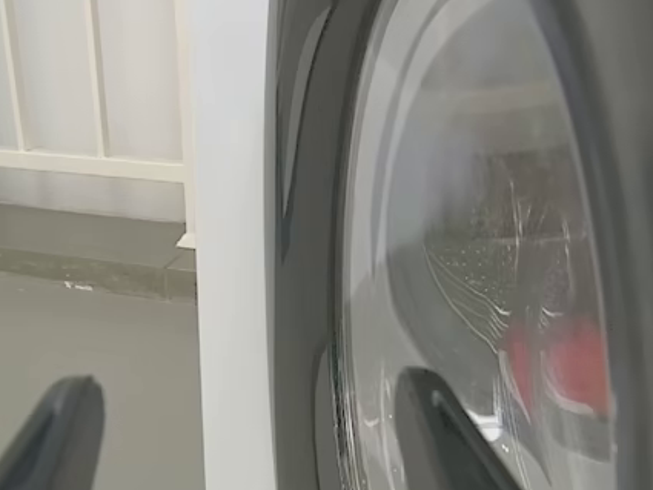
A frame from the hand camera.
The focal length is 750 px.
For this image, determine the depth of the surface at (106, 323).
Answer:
~1.42 m.
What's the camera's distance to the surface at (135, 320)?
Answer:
~1.43 m.
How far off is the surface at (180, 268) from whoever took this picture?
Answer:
~1.51 m.
